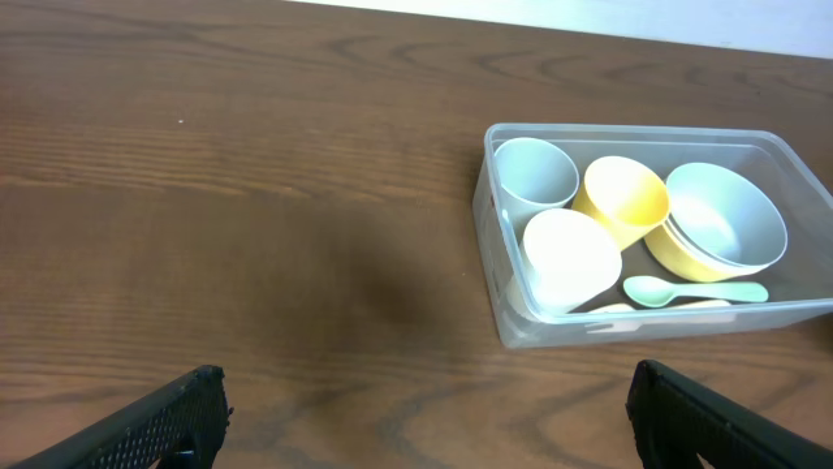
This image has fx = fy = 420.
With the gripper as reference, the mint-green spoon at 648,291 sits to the right.
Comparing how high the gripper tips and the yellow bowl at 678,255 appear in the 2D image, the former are lower.
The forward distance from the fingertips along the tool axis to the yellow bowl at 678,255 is 27.2 centimeters.
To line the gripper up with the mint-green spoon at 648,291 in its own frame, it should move 21.9 centimeters right and 15.2 centimeters down.
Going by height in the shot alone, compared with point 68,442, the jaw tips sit higher.
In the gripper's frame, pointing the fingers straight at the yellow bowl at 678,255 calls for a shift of 24.1 centimeters right and 11.6 centimeters down.
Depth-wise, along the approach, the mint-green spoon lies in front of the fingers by 26.7 centimeters.
